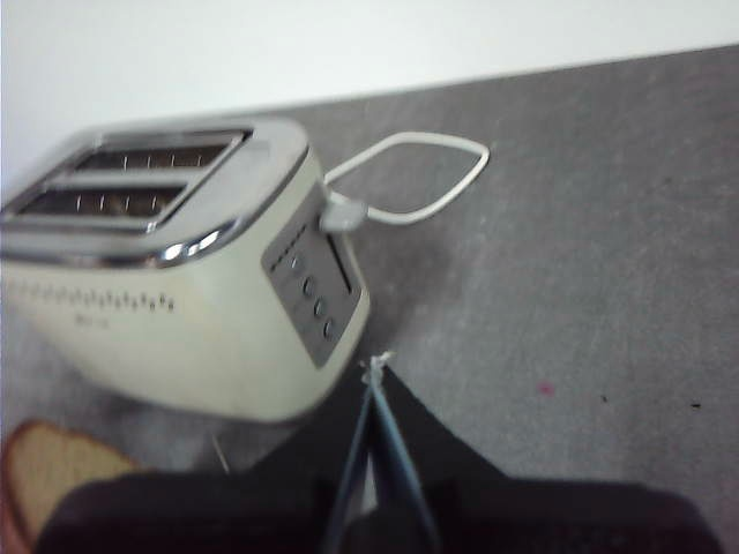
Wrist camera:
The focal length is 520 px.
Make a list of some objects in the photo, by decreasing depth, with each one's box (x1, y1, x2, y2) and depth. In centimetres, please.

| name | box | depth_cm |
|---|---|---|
| cream toaster | [0, 118, 370, 421] | 27.3 |
| bread slice | [0, 420, 137, 554] | 26.2 |

